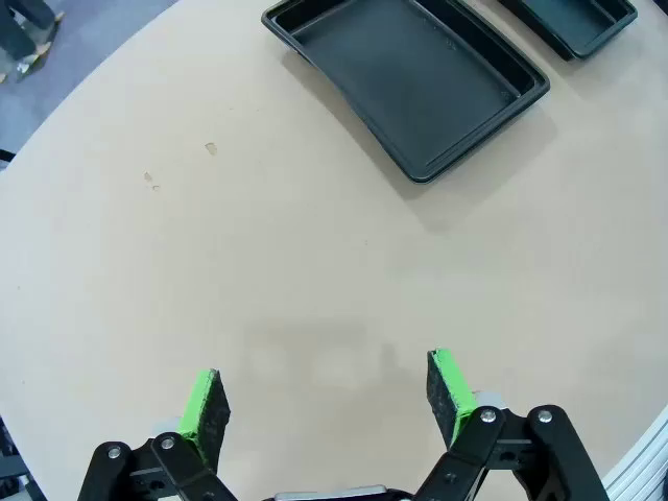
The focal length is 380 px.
Q: Range to the spot at pixel (x=573, y=359)? Roughly is fine.
A: 0.23 m
Q: please estimate depth for the spot at pixel (x=118, y=361)
Roughly is fine.
A: 0.26 m
Q: What's the range from the camera to the spot at pixel (x=647, y=291)? Roughly is fine.
A: 0.23 m
Q: Let me know the depth of the spot at pixel (x=164, y=367). Roughly is fine.
A: 0.25 m
